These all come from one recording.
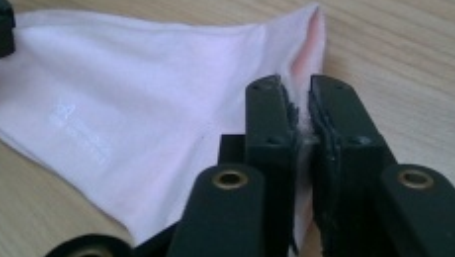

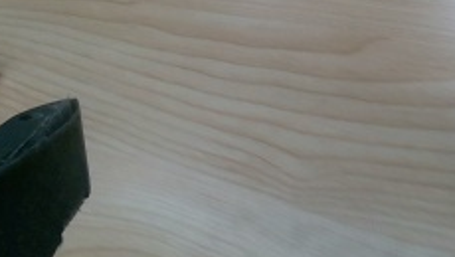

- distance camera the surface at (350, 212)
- The depth is 0.138 m.
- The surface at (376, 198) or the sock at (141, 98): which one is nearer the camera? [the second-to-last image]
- Closer: the surface at (376, 198)
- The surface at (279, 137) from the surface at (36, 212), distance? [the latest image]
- roughly 0.102 m
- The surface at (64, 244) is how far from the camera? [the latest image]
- Somewhere near 0.158 m.
